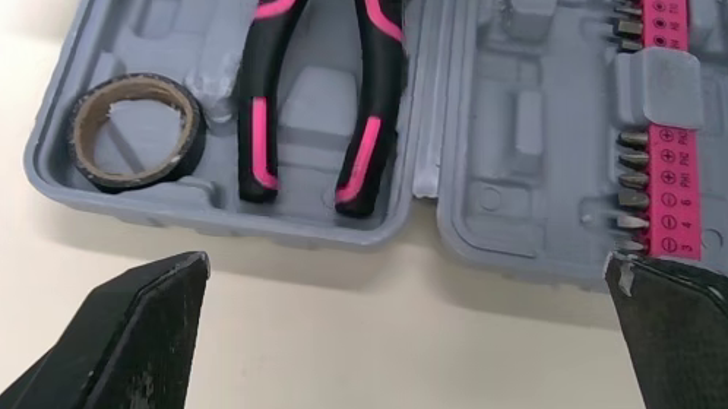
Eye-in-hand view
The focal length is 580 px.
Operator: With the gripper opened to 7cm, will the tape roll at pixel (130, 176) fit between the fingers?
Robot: Yep
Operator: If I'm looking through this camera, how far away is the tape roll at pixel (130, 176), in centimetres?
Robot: 17.6cm
